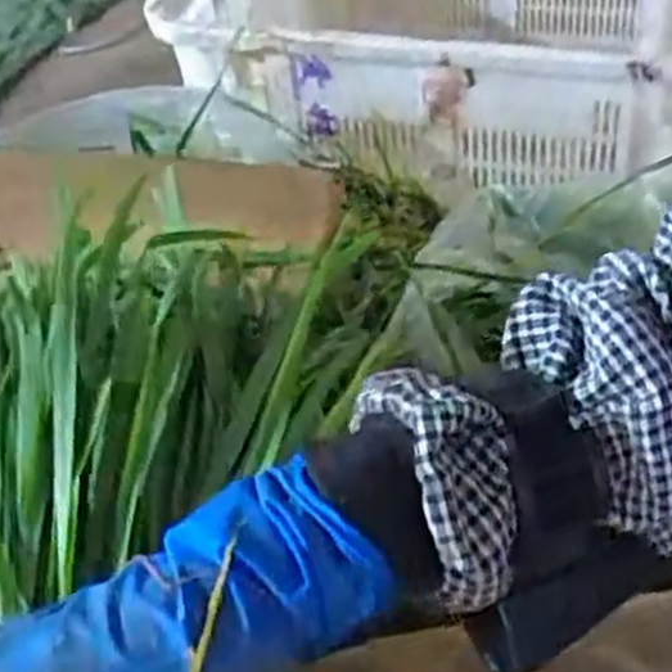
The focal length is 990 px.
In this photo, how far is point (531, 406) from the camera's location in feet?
1.09

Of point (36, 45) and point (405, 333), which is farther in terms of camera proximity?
point (36, 45)

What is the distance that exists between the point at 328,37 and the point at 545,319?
2.519ft

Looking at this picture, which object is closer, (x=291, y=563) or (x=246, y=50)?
(x=291, y=563)

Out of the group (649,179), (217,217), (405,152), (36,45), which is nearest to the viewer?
(217,217)

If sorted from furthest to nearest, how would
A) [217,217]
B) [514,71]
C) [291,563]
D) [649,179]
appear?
[514,71] → [649,179] → [217,217] → [291,563]

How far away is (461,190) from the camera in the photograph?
1.18 m

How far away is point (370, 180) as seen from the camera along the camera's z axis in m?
1.14

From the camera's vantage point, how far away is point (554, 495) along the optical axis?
1.118 feet

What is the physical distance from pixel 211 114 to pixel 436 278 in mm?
402

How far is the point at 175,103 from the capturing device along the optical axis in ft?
3.47

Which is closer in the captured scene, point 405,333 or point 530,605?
point 530,605

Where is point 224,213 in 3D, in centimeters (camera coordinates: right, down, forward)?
(-8.1, -9.0, 74.9)

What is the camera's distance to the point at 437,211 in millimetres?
1179

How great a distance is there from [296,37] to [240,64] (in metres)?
0.08

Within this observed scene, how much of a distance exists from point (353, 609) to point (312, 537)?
0.96 inches

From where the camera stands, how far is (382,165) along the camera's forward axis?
3.891 ft

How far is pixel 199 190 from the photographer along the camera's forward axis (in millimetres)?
729

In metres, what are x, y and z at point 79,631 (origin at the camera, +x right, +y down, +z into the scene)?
(-0.070, 0.081, 0.284)

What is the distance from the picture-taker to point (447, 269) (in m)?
0.81

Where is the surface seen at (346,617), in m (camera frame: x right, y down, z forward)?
(0.003, 0.083, 0.294)

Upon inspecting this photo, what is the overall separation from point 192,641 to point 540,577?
131 millimetres

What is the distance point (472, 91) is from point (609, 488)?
2.583 ft
